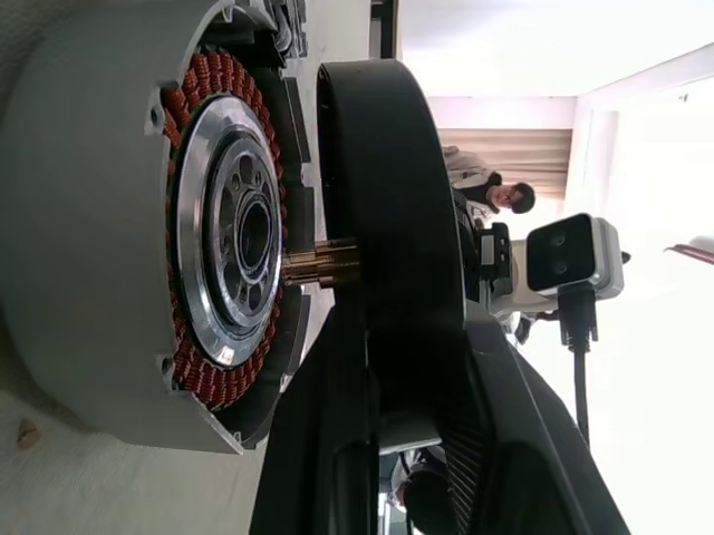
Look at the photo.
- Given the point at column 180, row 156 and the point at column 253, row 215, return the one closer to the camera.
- For the point at column 180, row 156 versus the point at column 253, row 215, closer to the camera is the point at column 180, row 156.
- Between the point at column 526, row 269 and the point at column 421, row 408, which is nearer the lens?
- Checking the point at column 421, row 408 against the point at column 526, row 269, the one with less depth is the point at column 421, row 408.
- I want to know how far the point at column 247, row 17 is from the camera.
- The depth of the point at column 247, row 17 is 9.1 cm.
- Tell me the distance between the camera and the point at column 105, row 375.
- The point at column 105, row 375 appears at a camera distance of 7.2 cm.
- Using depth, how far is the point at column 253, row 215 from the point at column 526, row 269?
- The distance of the point at column 253, row 215 from the point at column 526, row 269 is about 19.1 cm.
